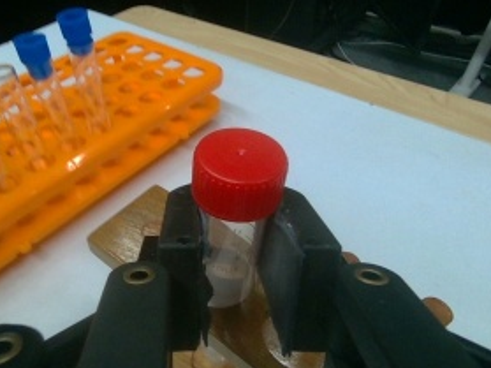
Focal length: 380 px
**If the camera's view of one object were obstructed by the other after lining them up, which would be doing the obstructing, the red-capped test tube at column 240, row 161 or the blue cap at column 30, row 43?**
the red-capped test tube

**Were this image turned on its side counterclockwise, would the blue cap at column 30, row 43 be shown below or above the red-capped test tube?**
below

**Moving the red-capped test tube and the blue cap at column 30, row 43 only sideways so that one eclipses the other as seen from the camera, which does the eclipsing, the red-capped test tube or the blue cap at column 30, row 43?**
the red-capped test tube

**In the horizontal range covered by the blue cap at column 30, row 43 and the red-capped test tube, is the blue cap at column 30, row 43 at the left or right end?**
left

